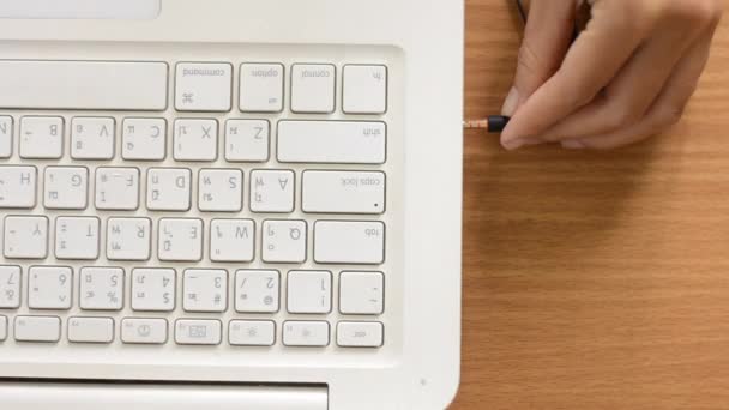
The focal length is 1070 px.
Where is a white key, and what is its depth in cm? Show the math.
Position in the image: (332, 142)
Endpoints: (278, 140), (386, 144)
Size in pixels = √((386 − 278)² + (144 − 140)²) = 108 px
Real size ≈ 4.0 cm
Depth = focal length × real size ÷ size in pixels = 1070 × 4.0 ÷ 108 = 39.6 cm
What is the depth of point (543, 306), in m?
0.43
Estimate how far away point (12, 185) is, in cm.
39.9
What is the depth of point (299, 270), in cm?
39.9
